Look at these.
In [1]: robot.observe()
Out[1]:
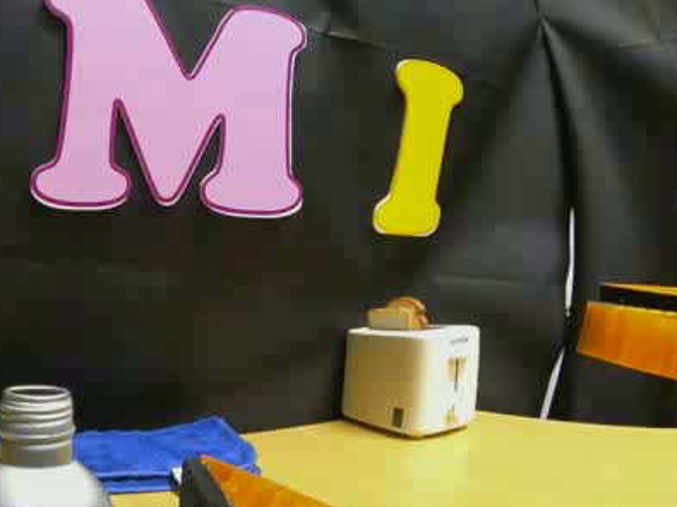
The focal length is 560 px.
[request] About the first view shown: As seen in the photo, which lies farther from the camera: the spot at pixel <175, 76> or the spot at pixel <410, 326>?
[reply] the spot at pixel <410, 326>
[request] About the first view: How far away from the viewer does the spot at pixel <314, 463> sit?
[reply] 23.8 inches
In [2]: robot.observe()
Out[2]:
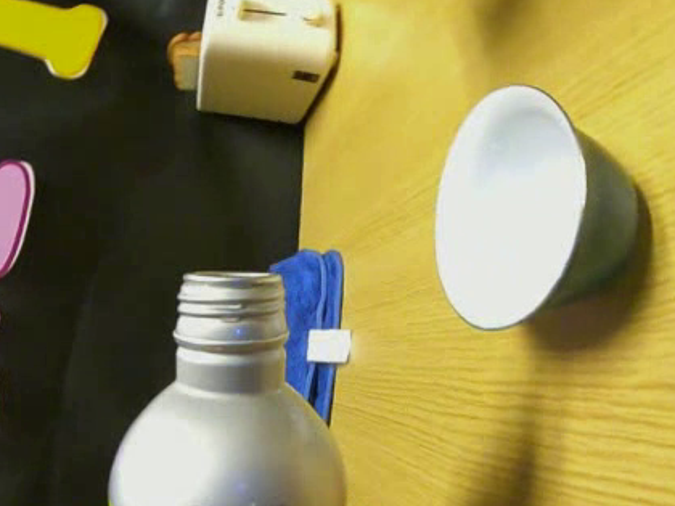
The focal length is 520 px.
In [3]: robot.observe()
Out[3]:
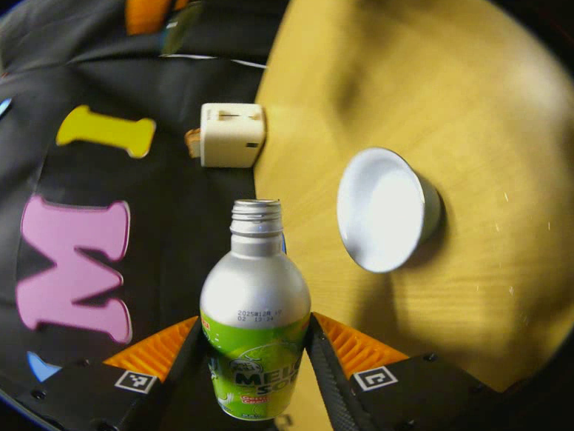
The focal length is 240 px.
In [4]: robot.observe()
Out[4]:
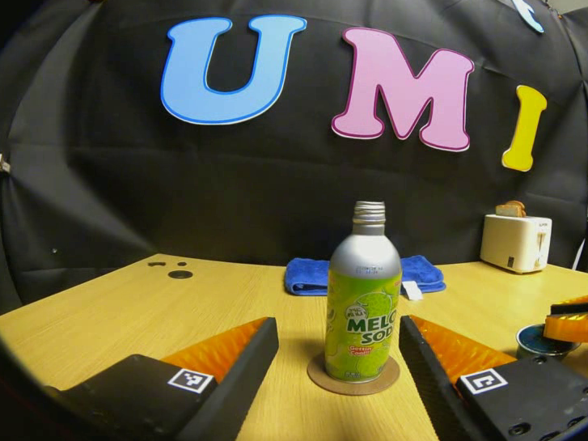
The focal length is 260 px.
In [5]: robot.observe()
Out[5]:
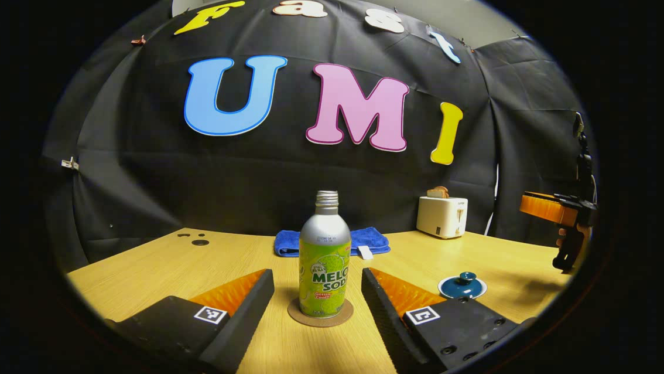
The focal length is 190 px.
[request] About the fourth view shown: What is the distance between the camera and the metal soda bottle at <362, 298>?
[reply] 7.2 inches
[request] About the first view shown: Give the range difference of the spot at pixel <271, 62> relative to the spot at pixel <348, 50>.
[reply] -4.0 inches
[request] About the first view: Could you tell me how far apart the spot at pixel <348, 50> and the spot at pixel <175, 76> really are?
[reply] 11.7 inches
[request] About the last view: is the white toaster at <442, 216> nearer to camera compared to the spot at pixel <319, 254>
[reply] no
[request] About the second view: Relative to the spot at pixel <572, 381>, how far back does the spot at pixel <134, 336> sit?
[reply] 12.8 inches
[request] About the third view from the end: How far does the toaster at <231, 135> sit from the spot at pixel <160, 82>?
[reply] 11.9 inches
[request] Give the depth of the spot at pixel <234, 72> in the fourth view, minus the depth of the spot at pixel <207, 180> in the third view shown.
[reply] -4.0 inches
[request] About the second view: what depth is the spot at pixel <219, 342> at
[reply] 4.1 inches
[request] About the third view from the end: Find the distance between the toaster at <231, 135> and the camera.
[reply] 19.4 inches
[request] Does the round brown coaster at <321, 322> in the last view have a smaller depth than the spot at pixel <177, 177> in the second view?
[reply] yes
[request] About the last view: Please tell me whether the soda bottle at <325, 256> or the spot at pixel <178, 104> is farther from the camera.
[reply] the spot at pixel <178, 104>
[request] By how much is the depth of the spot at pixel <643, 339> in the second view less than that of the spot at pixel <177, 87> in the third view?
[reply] 14.5 inches
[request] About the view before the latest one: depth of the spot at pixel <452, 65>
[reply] 16.7 inches
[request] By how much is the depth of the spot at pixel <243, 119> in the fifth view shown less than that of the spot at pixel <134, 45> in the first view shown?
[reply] 3.9 inches
